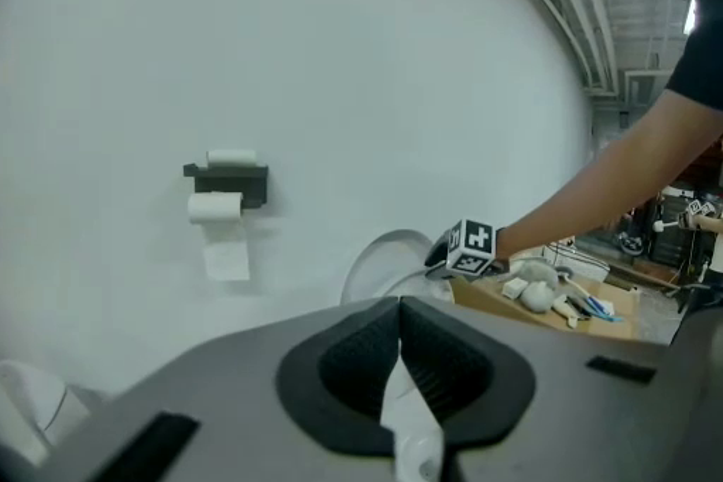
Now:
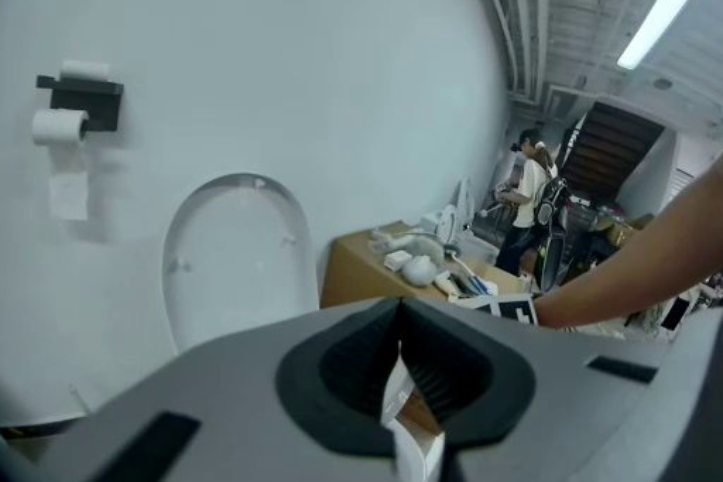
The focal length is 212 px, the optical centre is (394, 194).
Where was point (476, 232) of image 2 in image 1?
[580, 247]
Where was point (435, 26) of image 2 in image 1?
[506, 51]
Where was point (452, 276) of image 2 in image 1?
[569, 299]
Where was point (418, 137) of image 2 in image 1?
[513, 162]
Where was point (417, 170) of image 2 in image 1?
[516, 194]
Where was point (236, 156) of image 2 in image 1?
[371, 211]
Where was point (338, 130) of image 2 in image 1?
[447, 173]
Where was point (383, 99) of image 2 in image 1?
[479, 135]
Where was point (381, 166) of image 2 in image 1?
[485, 197]
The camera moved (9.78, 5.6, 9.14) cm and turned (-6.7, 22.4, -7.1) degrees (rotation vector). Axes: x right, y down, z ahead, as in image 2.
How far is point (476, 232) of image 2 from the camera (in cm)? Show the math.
Match in image 1: (580, 247)
Lens distortion: too large to triangulate
Depth by eye ≈ 305.4 cm
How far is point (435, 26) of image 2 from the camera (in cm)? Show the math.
Match in image 1: (506, 51)
Lens distortion: too large to triangulate
Depth by eye ≈ 94.8 cm
